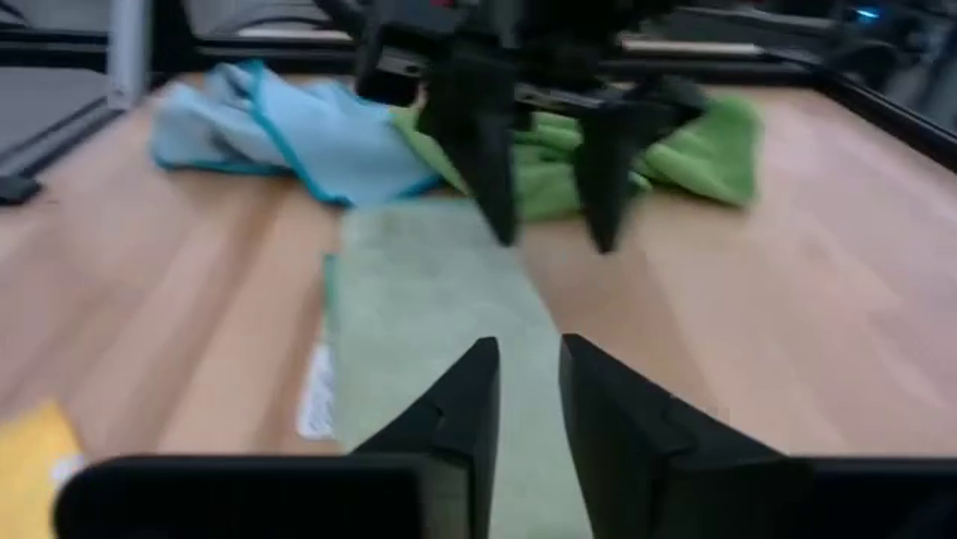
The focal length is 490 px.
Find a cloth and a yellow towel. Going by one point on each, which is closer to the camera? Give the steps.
Cloth: pixel (260, 126), depth ~ 33.6 cm
Yellow towel: pixel (41, 458), depth ~ 17.7 cm
Depths: 17.7 < 33.6
Closer to the camera: yellow towel
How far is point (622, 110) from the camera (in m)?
0.236
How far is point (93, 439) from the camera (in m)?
0.193
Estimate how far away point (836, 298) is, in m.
0.277
